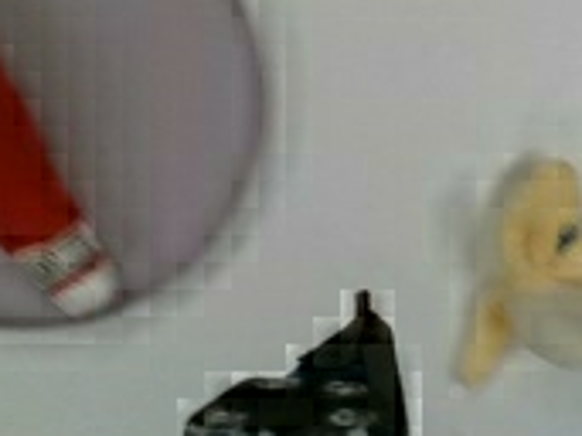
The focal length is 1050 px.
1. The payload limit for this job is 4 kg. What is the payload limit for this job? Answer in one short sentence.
The payload limit is 4 kg.
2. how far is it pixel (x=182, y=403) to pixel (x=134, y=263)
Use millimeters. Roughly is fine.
76
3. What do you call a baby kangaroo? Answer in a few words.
It's called a joey.
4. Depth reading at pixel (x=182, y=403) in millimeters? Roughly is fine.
531
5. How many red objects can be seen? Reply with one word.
One
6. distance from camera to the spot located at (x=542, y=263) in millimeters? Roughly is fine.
531
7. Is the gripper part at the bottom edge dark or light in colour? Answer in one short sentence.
It is dark, close to black.
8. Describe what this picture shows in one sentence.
A blurry view of a pale surface shows a red object with a white end on a round greyish-purple item, a yellow toy-like figure at the right, and a black gripper part at the bottom.
